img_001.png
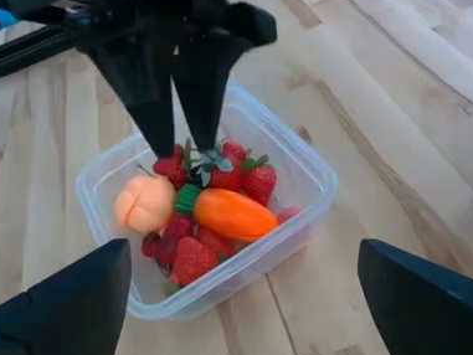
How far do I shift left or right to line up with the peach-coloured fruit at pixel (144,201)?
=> 7.4 cm to the left
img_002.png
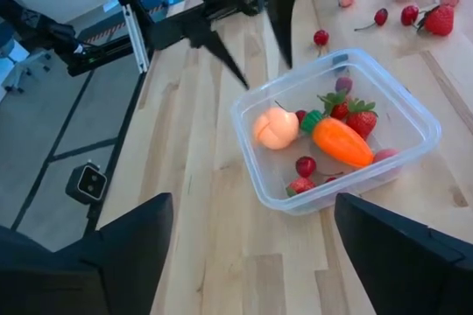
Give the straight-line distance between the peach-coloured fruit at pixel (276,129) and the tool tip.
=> about 23.7 cm
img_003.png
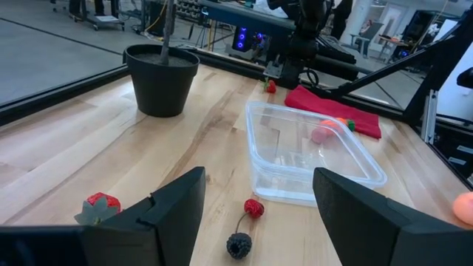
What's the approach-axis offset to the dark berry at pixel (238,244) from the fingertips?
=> about 8.2 cm
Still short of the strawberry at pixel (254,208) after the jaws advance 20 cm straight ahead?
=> no
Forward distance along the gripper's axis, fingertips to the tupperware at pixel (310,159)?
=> about 26.7 cm
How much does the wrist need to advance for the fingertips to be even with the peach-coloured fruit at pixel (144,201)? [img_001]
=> about 22.0 cm
